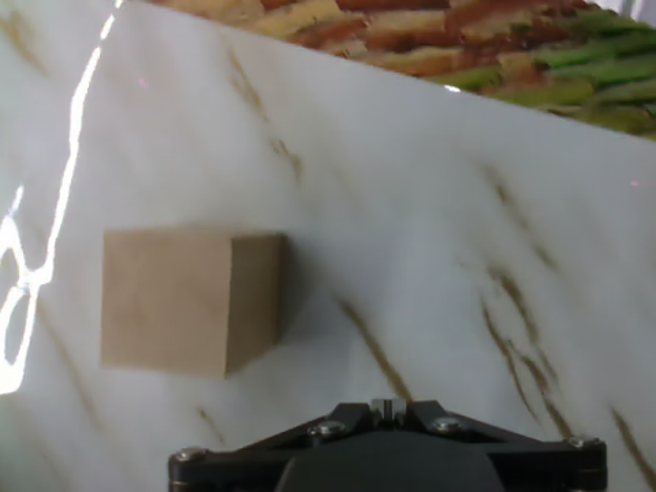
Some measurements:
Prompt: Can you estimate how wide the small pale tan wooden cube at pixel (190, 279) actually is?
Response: around 7.9 cm

